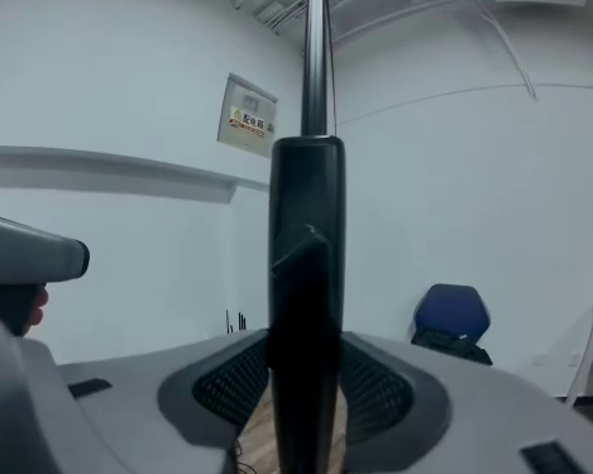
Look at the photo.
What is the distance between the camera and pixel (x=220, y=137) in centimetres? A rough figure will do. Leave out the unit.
111
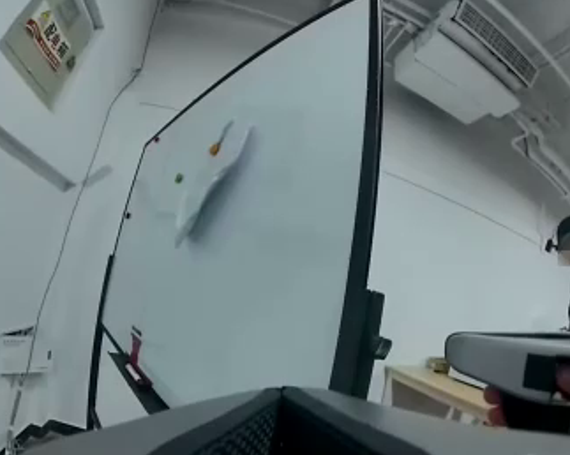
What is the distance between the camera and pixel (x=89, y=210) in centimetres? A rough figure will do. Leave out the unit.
139
